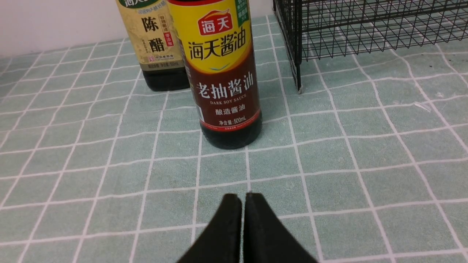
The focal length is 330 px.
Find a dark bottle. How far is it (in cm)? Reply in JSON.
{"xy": [213, 30], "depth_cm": 24.6}
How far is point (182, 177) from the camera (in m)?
0.311
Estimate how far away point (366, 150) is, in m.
0.306
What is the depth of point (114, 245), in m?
0.266
